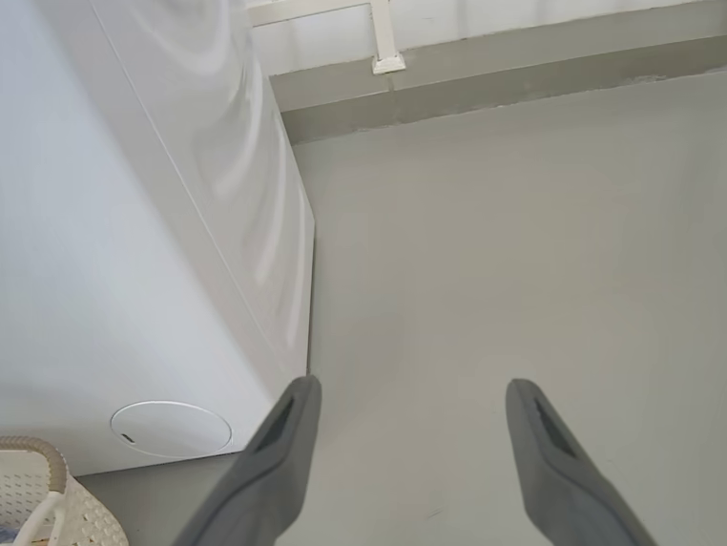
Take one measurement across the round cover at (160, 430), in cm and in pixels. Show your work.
Actual span ≈ 10.5 cm
Edges: (112, 430), (231, 430)
Span in pixels = 231 - 112 = 119 px
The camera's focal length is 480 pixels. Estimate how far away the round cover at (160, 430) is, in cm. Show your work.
Distance from the camera = focal length · actual span / span in pixels = 480 · 10.5 / 119 = 42.4 cm
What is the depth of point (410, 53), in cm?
96.4
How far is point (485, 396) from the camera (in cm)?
48.6
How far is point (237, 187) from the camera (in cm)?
39.9
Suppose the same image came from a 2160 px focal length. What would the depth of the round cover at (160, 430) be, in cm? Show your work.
Distance from the camera = focal length · actual span / span in pixels = 2160 · 10.5 / 119 = 190.6 cm
